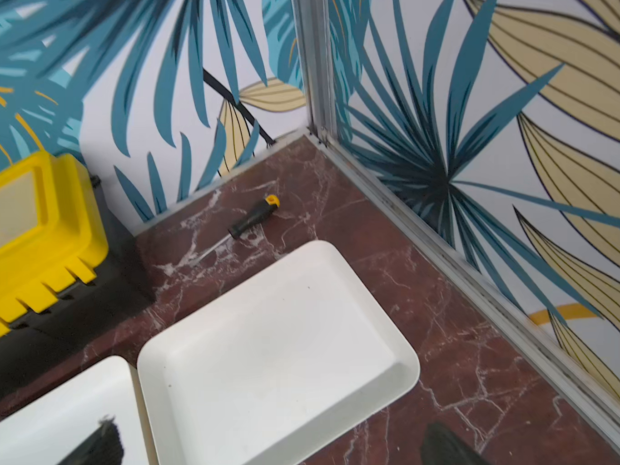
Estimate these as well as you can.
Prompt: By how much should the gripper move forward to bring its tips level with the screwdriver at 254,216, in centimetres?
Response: I'd say 38 cm.

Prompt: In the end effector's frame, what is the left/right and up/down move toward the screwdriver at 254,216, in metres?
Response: Move the gripper 0.03 m left and 0.06 m down.

